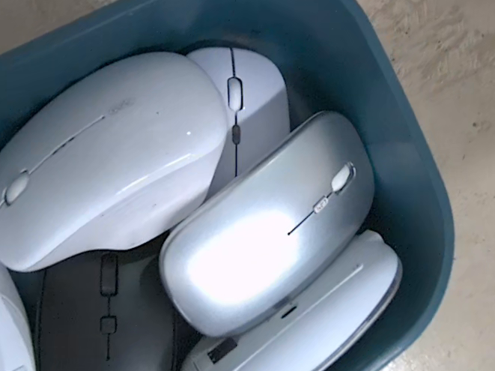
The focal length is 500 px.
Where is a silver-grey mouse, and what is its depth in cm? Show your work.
Location: (266, 234)
Opposite edges: (176, 308), (366, 153)
Size in the image = sqrt((366 - 176)^2 + (308 - 153)^2) = 245 px
Physical size: about 10.9 cm
Depth = focal length * physical size / size in the image = 500 * 10.9 / 245 = 22.2 cm
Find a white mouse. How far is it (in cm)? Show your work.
Location: (102, 172)
Opposite edges: (61, 93), (147, 240)
Size in the image = sqrt((147 - 61)^2 + (240 - 93)^2) = 170 px
Physical size: about 6.4 cm
Depth = focal length * physical size / size in the image = 500 * 6.4 / 170 = 18.8 cm
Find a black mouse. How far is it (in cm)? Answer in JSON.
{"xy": [111, 334], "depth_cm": 20.8}
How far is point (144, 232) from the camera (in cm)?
20.1
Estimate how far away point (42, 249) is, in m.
0.192
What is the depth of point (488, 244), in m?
0.297
